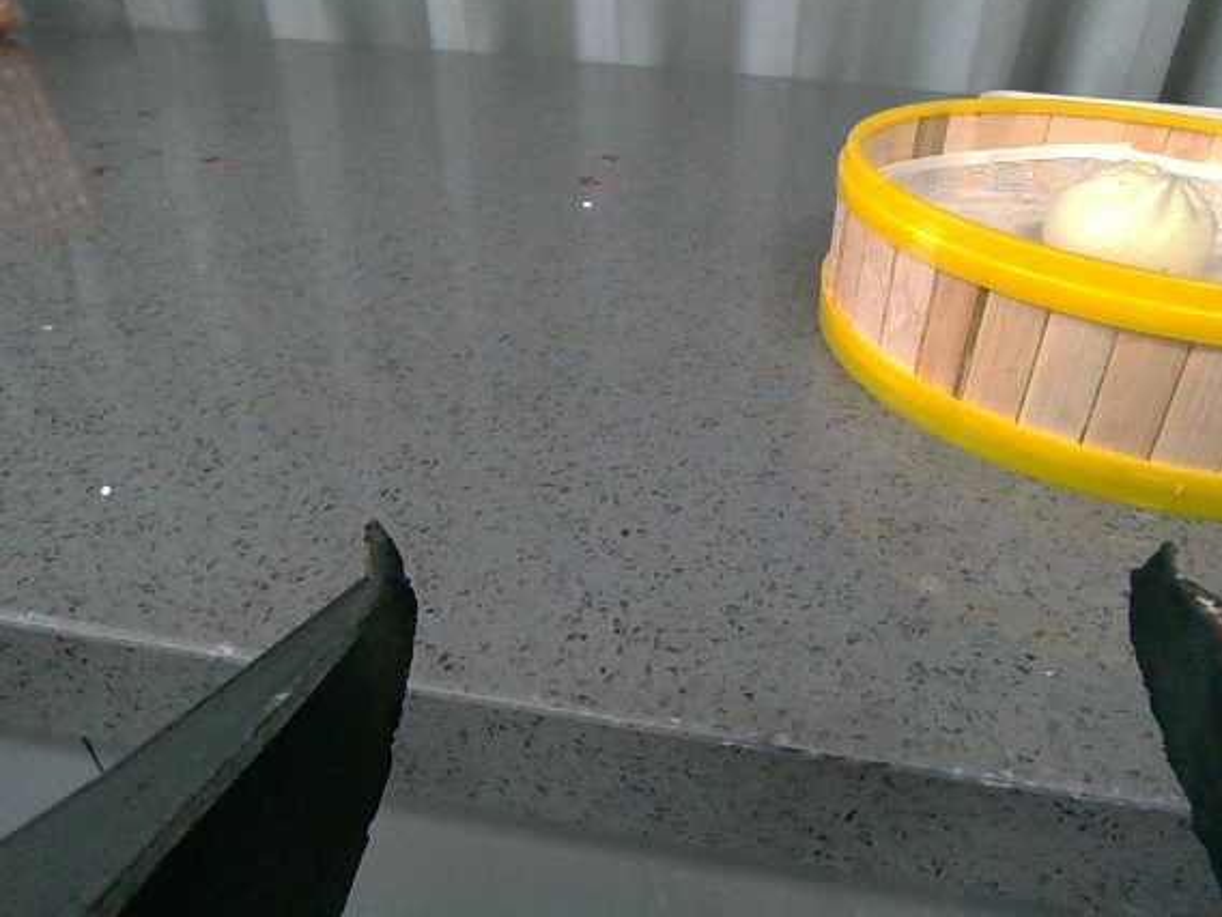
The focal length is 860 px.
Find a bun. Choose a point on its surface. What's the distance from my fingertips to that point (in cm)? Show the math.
Where the fingertips would meet: at (762, 594), depth ≈ 10.2 cm
Bun: at (1134, 216), depth ≈ 29.4 cm
Forward = object depth - fingertip depth = 29.4 - 10.2 = 19.2 cm
Right of the fingertips ≈ 14.6 cm
Down from the fingertips ≈ -8.9 cm
Total distance = sqrt(forward^2 + right^2 + down^2) = sqrt(19.2^2 + 14.6^2 + (-8.9)^2) = 25.7 cm
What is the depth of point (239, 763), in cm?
6.7
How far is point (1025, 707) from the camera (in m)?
0.18
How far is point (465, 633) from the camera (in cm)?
19.0
